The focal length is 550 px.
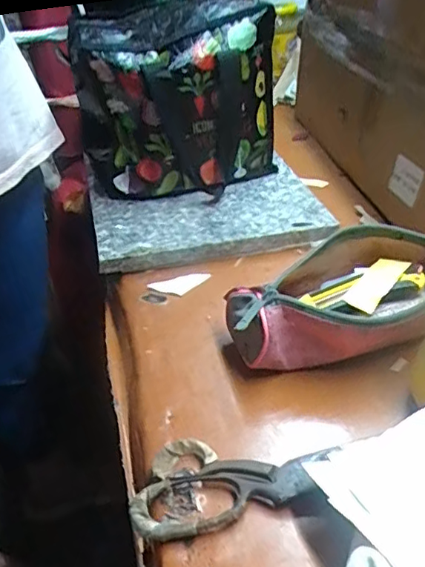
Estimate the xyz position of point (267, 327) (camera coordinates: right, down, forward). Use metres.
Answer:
(0.042, 0.034, 0.422)

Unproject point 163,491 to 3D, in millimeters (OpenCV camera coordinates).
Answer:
(-33, 139, 361)

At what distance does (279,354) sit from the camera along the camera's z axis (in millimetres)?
440

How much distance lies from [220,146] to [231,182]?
0.176 ft

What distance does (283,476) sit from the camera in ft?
1.178

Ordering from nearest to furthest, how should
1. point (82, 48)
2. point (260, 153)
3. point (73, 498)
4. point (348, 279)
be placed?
point (348, 279), point (82, 48), point (260, 153), point (73, 498)

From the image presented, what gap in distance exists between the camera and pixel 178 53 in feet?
1.918

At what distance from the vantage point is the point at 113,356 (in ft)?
1.696

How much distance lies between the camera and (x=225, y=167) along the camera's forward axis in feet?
2.126

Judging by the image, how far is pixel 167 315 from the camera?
1.723 feet

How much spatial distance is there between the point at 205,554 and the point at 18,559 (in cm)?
78.7

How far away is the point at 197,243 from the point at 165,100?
0.154 metres

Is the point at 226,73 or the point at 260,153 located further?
the point at 260,153

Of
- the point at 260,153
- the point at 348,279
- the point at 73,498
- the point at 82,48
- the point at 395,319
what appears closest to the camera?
the point at 395,319

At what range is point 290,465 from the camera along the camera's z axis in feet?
1.200

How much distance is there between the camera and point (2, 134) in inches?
19.91

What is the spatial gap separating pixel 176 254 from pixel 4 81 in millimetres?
229

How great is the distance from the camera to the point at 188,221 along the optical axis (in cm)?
61.1

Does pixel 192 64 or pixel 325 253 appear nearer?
pixel 325 253

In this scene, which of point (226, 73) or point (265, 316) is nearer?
point (265, 316)

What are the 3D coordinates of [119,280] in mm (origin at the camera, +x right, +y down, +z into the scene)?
(-97, -3, 573)

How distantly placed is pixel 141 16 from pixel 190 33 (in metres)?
0.090

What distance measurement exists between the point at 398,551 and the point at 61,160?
0.777 meters
